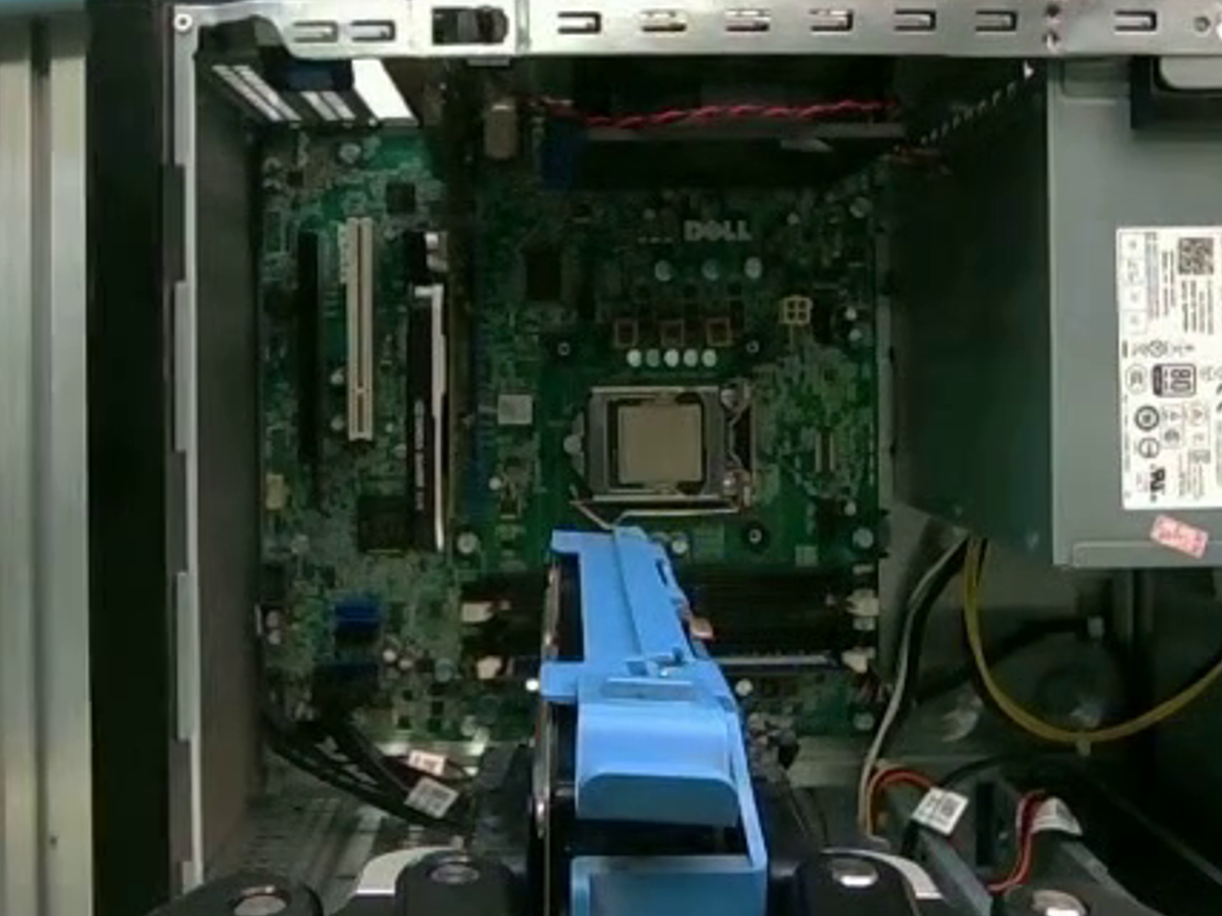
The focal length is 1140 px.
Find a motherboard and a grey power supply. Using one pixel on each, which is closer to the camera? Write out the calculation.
Motherboard: at (510, 307), depth: about 44.8 cm
Grey power supply: at (1080, 339), depth: about 30.9 cm
Comparison: 30.9 < 44.8
Closer to the camera: grey power supply
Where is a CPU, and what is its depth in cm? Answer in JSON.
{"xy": [656, 442], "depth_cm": 44.3}
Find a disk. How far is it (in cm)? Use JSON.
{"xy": [648, 722], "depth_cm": 13.7}
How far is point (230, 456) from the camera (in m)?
0.387
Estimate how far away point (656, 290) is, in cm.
44.9
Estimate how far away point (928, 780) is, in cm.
41.7
